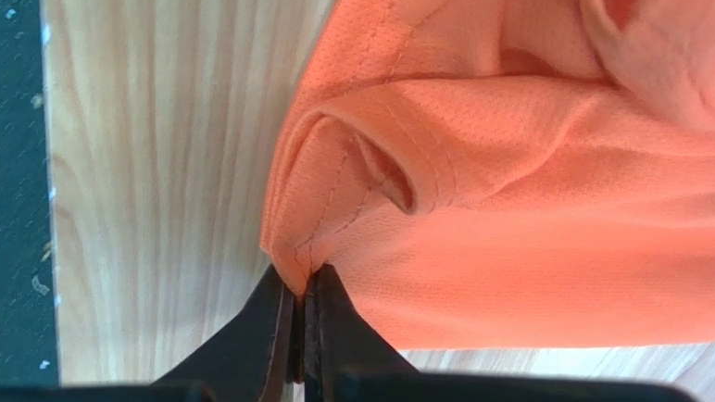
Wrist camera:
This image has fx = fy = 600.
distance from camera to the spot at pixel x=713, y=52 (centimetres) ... 15
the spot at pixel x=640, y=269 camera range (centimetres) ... 20
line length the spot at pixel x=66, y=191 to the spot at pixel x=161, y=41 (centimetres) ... 4
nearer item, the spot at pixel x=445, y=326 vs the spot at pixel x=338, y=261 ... spot at pixel x=338, y=261
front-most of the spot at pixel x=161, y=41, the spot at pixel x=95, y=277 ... spot at pixel x=161, y=41
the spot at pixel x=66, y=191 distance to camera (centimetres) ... 12
